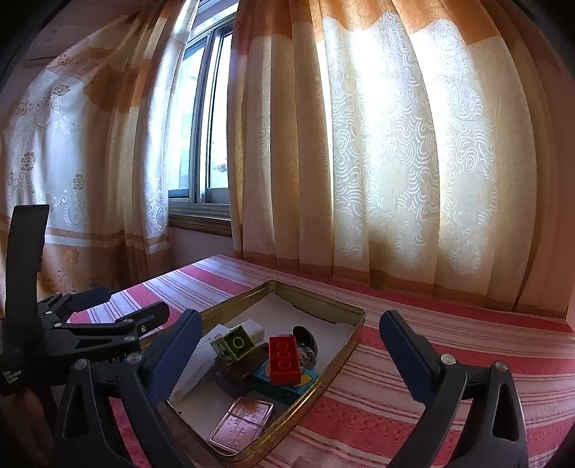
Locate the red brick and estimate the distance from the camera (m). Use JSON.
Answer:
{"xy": [284, 361], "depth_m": 0.204}

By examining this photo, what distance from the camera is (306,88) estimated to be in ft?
1.38

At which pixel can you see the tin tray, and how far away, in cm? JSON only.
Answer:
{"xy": [354, 332], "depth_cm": 26.9}

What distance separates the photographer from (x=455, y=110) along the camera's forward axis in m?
0.30

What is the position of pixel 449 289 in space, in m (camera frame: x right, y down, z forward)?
(0.371, 0.098, 0.412)

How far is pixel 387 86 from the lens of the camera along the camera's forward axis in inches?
14.02

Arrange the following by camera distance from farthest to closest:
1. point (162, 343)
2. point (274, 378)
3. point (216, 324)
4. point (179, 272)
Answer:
point (179, 272) > point (216, 324) > point (274, 378) > point (162, 343)

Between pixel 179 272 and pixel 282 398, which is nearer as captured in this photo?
pixel 282 398

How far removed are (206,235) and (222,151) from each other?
379 mm

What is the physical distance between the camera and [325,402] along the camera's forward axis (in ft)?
0.69

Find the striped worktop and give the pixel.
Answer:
(479,336)

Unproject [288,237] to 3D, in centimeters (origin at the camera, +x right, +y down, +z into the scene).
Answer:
(-0.4, -2.7, 57.3)

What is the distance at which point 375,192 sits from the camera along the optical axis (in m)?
0.48

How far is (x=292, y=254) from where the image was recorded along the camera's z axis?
0.58m

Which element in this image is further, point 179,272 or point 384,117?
point 179,272

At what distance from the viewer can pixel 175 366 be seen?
72mm

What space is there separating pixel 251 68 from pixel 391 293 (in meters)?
0.71

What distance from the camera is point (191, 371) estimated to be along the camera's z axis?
204 millimetres

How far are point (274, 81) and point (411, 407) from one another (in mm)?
706

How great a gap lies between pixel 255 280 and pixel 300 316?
7.44 inches
